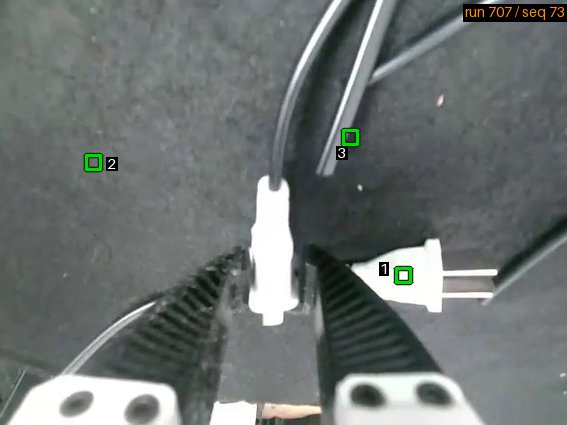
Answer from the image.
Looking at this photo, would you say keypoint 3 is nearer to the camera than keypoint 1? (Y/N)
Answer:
Y
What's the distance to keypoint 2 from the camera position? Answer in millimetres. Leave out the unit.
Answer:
114
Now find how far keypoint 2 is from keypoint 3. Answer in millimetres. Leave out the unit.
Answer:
72
